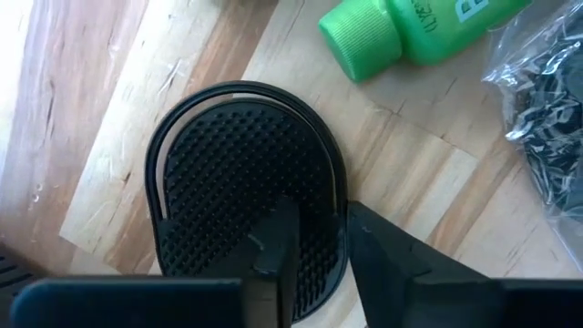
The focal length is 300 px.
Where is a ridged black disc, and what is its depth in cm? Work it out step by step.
Pixel: (253, 154)
Opposite edges: (150, 202), (346, 200)
Span in the image = √((346 - 150)² + (202 - 200)²) = 196 px
Real span ≈ 7.0 cm
Depth = focal length × real span / span in the image = 300 × 7.0 / 196 = 10.7 cm
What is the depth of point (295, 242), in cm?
8.3
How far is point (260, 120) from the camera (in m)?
0.096
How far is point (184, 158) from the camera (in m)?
0.101
